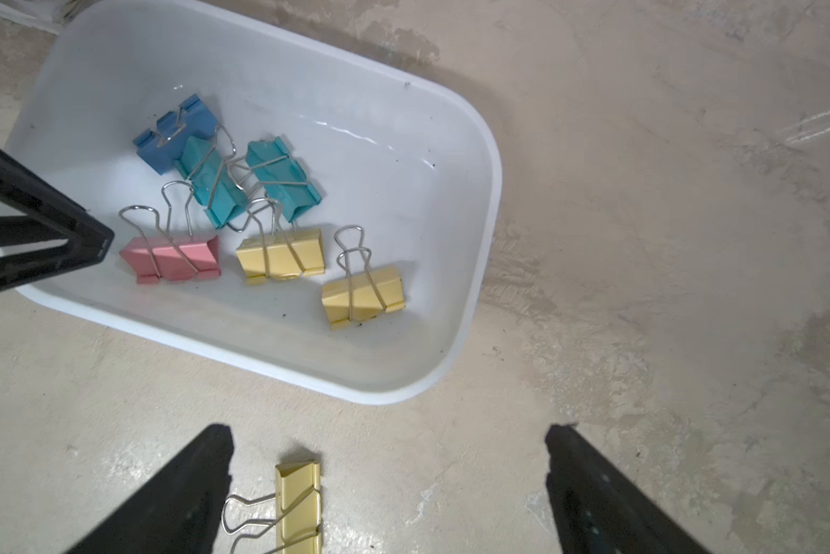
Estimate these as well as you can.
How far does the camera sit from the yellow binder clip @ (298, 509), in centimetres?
21.4 centimetres
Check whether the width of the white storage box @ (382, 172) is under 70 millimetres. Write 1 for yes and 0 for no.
0
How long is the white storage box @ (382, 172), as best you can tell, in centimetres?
25.0 centimetres
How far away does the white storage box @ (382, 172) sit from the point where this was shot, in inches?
10.3 inches
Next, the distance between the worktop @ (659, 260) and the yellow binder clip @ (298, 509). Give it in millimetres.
297 millimetres
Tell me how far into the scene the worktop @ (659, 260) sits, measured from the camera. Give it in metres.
0.272 metres
